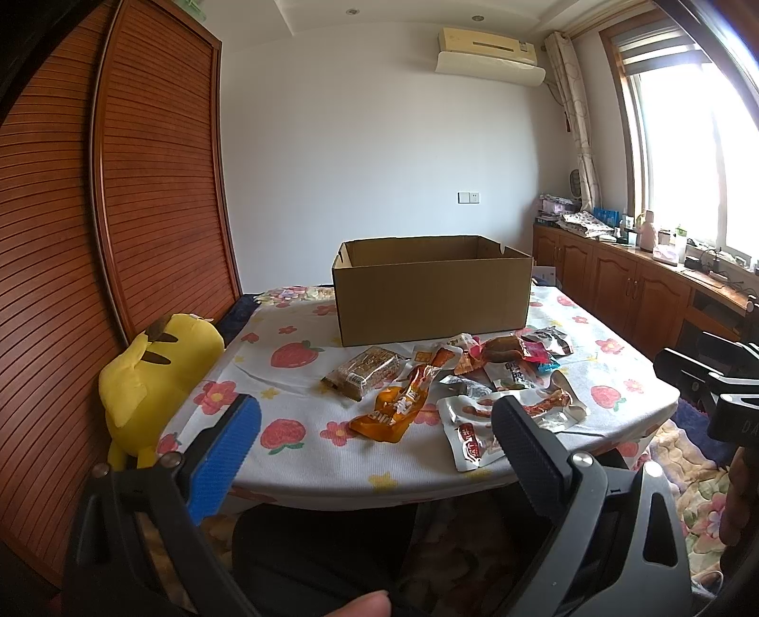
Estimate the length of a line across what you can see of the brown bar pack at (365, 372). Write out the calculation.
Actual size ≈ 9.0 cm
Endpoints: (337, 390), (397, 353)
Apparent size = √((397 - 337)² + (390 - 353)²) = 70 px
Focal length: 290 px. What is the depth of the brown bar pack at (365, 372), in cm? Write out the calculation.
Distance = focal length × actual size / apparent size = 290 × 9.0 / 70 = 37.3 cm
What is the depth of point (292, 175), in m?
1.922
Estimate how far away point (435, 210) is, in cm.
205.8
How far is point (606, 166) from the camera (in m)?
1.393
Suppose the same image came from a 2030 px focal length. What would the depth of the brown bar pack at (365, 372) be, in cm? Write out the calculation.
Distance = focal length × actual size / apparent size = 2030 × 9.0 / 70 = 261.0 cm
